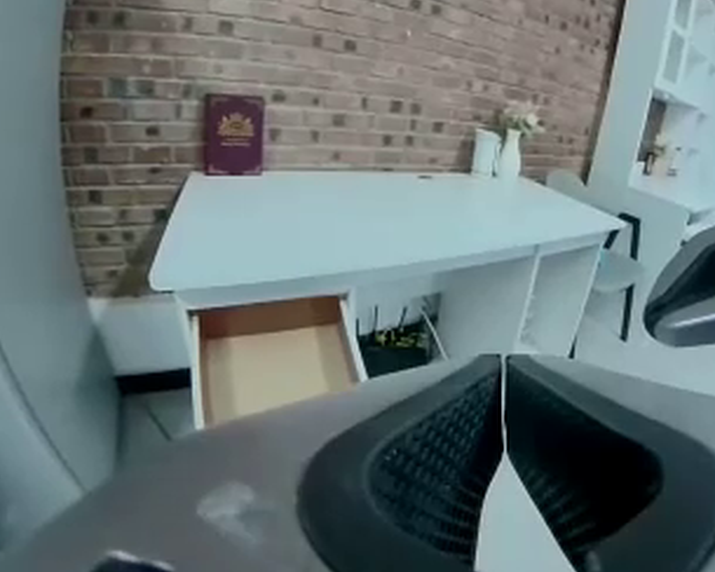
What's the depth to the red book at <233, 134>? -> 38.5in
Depth reading at the drawer at <270, 355>? -> 31.7in
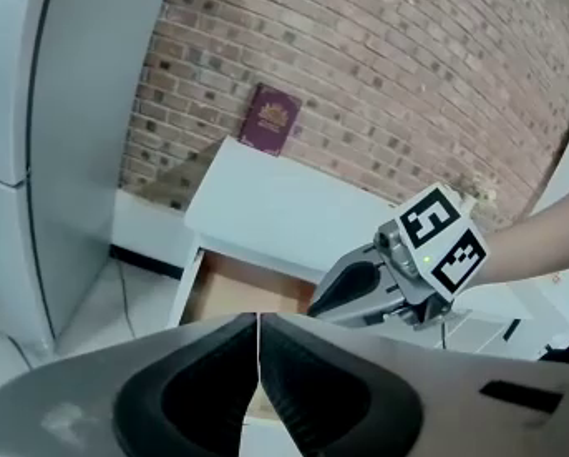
What's the depth to the drawer at <239, 288>? -> 24.5in
Depth reading at pixel <405, 186>? -> 42.8in
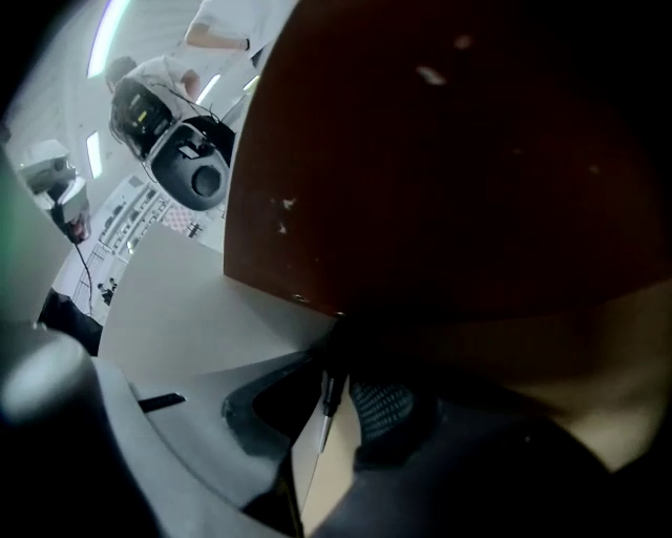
What's the depth to the screwdriver at <328, 405>? -> 4.0in
Depth reading at pixel <324, 374>? -> 4.1in
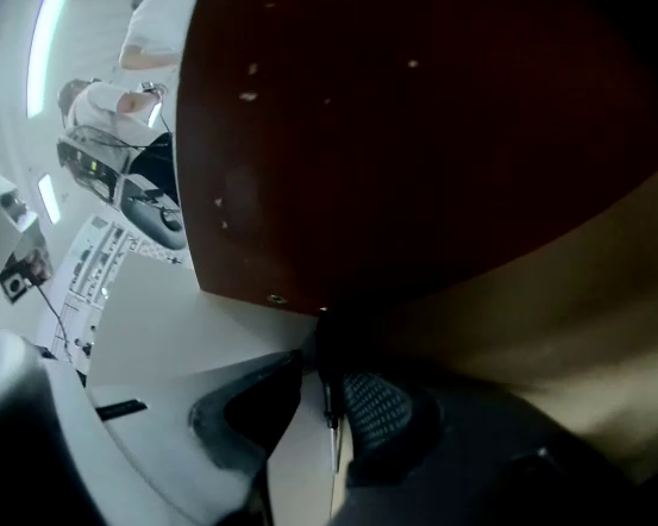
What's the depth to pixel <180, 343>? -> 3.0in
Depth reading at pixel <256, 383>? -> 2.6in
